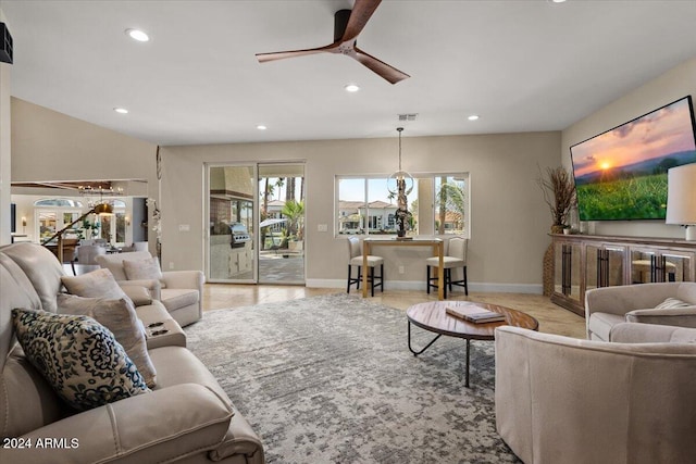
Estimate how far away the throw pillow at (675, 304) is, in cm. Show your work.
Opposite edges: (655, 306), (695, 305)
Physical span ≈ 26.1 cm
Span in the image = √((695 − 655)² + (306 − 305)²) = 40 px
Focal length ≈ 330 px
Distance from the camera = focal length × physical span ÷ span in the image = 330 × 26.1 ÷ 40 = 215.3 cm
